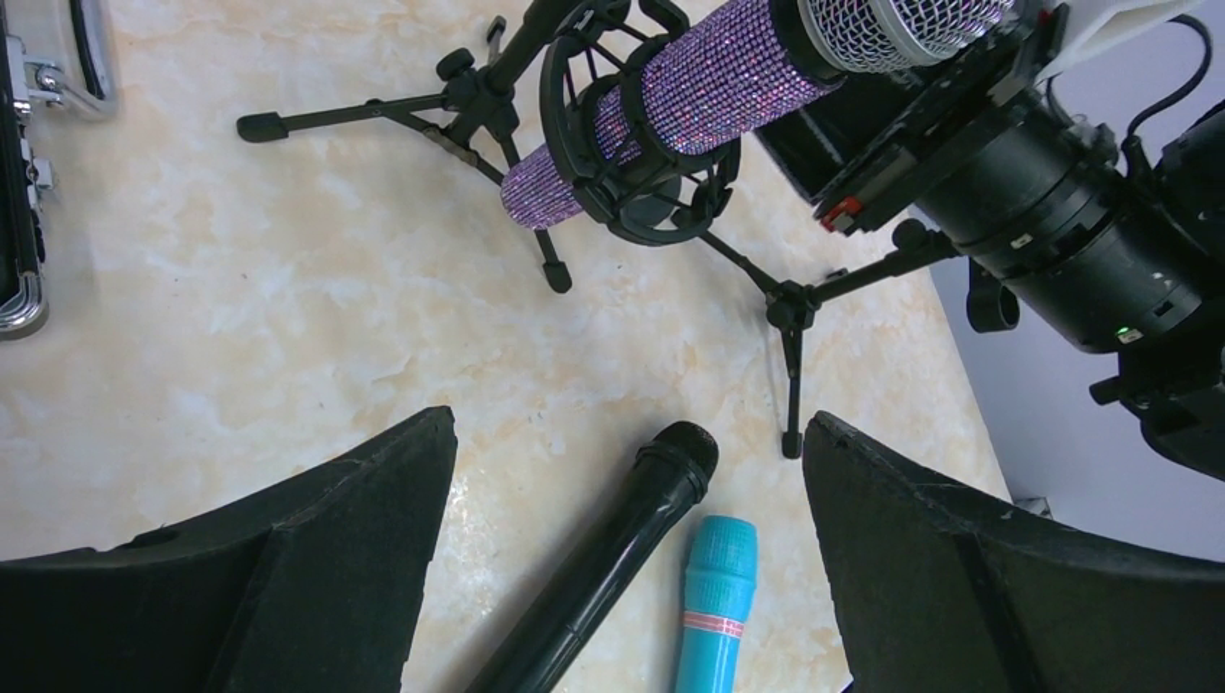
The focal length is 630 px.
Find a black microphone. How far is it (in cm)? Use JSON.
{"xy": [660, 490], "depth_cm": 37.2}
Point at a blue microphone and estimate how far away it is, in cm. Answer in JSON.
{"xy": [721, 573], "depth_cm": 38.4}
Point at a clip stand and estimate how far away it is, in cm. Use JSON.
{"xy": [925, 246], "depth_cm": 41.3}
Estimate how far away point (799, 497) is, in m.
0.499
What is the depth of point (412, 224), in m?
0.364
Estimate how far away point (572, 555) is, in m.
0.350
